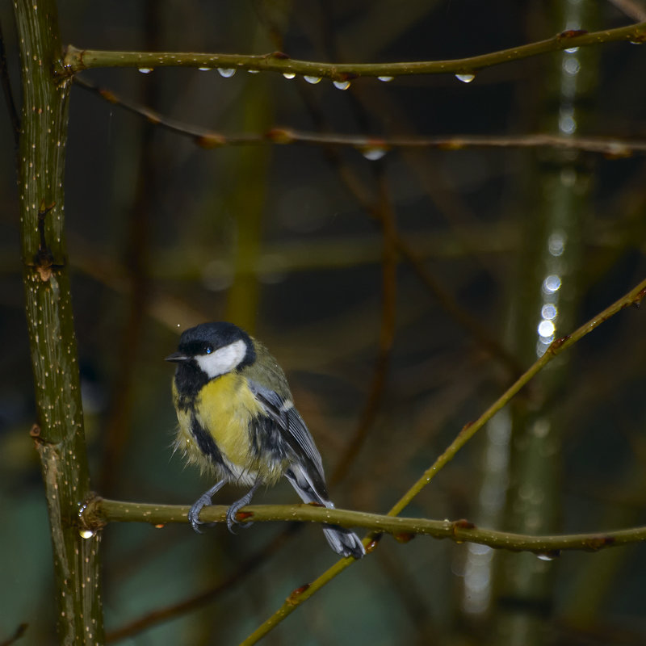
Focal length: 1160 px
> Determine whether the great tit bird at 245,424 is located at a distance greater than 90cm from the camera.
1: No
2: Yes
1: No
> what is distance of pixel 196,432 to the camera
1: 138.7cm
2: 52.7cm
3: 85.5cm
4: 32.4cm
2: 52.7cm
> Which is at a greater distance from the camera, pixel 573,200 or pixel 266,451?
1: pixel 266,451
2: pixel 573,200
2: pixel 573,200
